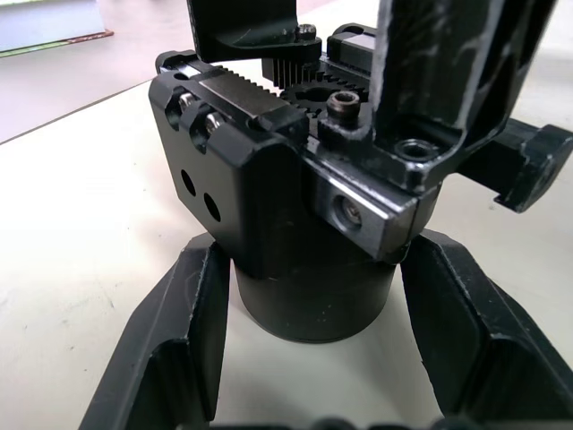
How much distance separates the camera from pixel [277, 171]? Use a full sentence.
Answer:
Looking through the camera, pixel [277, 171] is about 5.7 cm away.
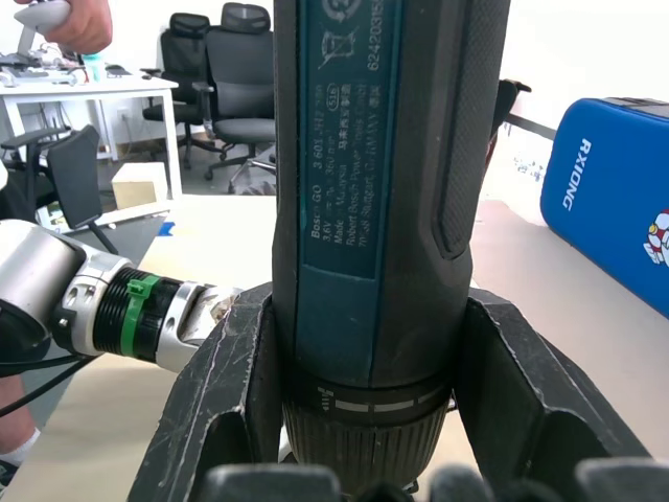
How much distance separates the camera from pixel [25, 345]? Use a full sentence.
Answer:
Looking through the camera, pixel [25, 345] is about 23.7 cm away.
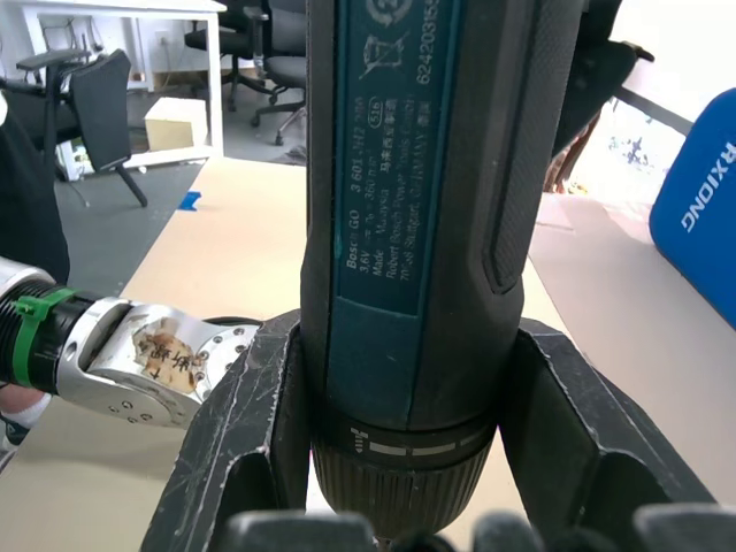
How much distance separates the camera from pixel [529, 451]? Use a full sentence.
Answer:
Looking through the camera, pixel [529, 451] is about 7.3 cm away.
